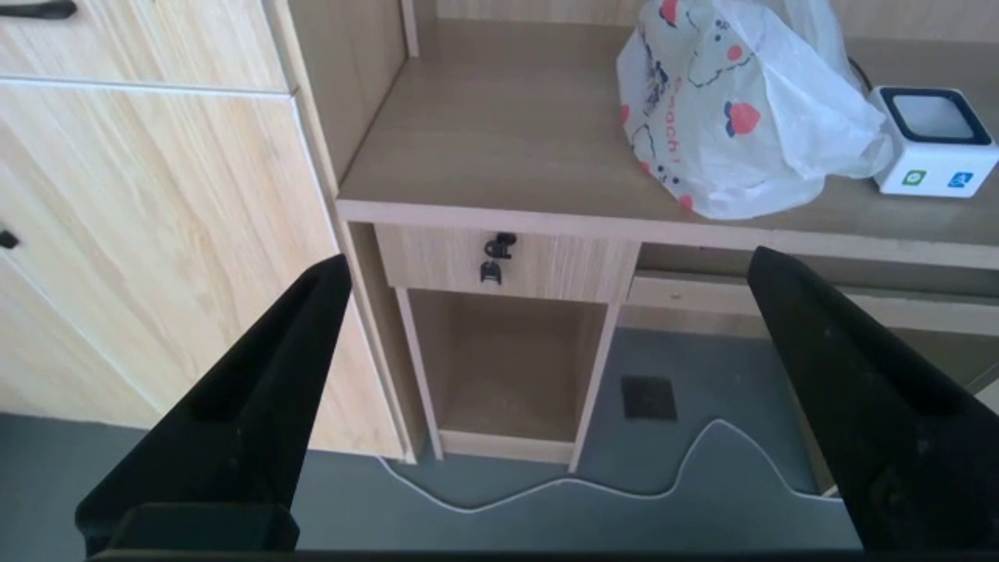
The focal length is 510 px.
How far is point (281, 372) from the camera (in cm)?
9.2
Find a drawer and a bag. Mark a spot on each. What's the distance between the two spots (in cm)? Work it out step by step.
Drawer: pixel (564, 267), depth ~ 57.4 cm
Bag: pixel (751, 119), depth ~ 40.9 cm
Gap in the image plane ~ 17.1 cm
Depth gap = 57.4 - 40.9 = 16.5 cm
Distance = sqrt(gap in the image plane**2 + depth gap**2) = sqrt(17.1**2 + 16.5**2) = 23.8 cm
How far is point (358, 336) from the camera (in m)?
0.685
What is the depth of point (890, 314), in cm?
58.8
